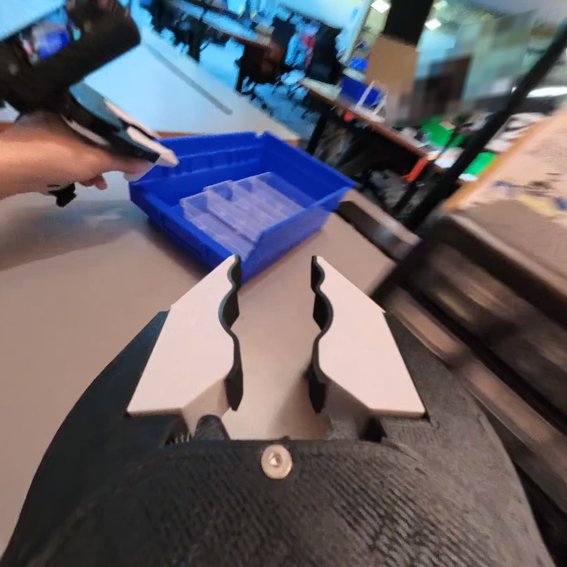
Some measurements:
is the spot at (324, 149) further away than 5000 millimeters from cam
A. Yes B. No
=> B
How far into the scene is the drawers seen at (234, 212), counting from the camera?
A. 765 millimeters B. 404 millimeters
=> B
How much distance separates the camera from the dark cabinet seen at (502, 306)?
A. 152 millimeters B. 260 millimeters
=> A
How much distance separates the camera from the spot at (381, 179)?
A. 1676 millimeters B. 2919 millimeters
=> B
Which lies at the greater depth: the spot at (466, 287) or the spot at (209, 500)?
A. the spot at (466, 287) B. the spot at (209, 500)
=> A
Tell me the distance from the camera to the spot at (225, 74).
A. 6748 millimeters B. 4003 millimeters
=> B
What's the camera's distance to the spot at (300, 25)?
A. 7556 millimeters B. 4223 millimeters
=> B
